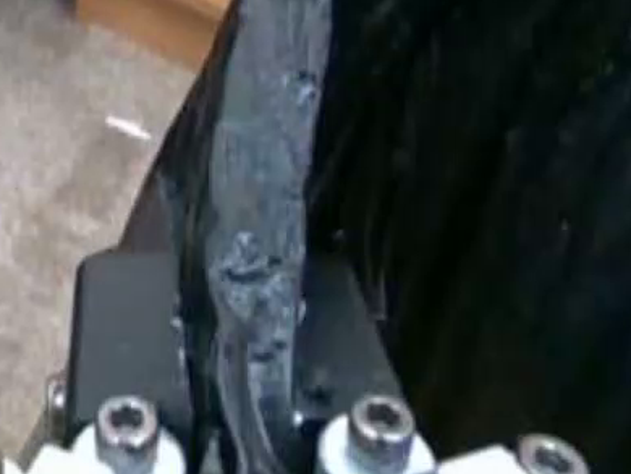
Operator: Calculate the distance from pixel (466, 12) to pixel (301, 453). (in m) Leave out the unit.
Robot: 0.103
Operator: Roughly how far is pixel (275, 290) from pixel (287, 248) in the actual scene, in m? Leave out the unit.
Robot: 0.005
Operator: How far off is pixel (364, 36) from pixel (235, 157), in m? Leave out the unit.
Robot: 0.050
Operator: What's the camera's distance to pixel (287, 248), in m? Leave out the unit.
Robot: 0.114
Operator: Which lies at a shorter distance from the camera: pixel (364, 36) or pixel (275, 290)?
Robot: pixel (275, 290)
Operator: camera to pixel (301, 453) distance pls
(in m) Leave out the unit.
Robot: 0.105
